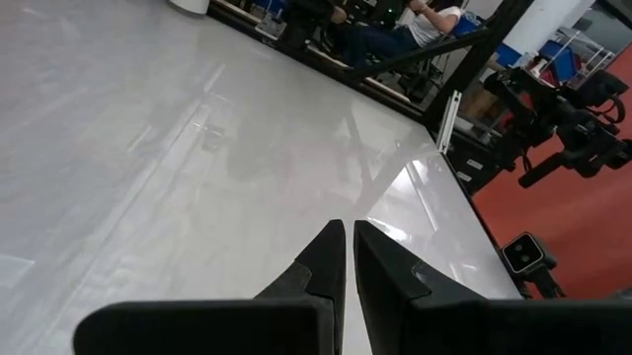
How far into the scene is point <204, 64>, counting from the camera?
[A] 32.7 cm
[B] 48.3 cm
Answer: [B]
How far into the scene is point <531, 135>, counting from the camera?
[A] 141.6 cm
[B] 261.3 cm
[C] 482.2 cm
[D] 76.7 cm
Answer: [D]
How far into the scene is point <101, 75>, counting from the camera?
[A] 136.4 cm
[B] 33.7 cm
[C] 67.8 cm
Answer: [B]
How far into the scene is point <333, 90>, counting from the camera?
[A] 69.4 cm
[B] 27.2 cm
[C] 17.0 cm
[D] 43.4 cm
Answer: [A]
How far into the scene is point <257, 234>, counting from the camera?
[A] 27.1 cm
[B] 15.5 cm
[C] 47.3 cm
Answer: [A]
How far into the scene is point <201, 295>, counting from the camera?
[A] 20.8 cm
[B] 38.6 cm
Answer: [A]
